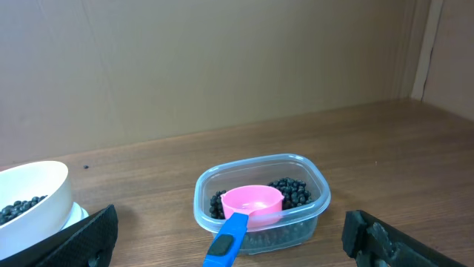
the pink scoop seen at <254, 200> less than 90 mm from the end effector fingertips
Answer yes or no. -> no
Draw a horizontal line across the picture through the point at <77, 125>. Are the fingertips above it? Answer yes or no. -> no
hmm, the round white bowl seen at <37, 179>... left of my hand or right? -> left
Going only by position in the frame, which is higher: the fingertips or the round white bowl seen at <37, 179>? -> the round white bowl seen at <37, 179>
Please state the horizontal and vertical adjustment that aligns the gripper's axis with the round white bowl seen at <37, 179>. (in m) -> 0.318 m to the left; 0.154 m down
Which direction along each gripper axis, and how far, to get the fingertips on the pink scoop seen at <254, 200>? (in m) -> 0.024 m to the right; 0.130 m down; 0.167 m forward
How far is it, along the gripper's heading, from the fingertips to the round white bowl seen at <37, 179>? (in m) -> 0.242 m
